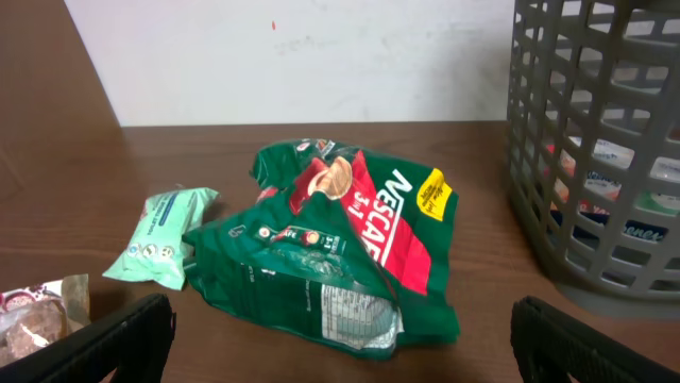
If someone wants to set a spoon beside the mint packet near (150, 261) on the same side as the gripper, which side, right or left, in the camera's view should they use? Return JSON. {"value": "right"}
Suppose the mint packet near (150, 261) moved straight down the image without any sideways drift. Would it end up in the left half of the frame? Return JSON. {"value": "yes"}
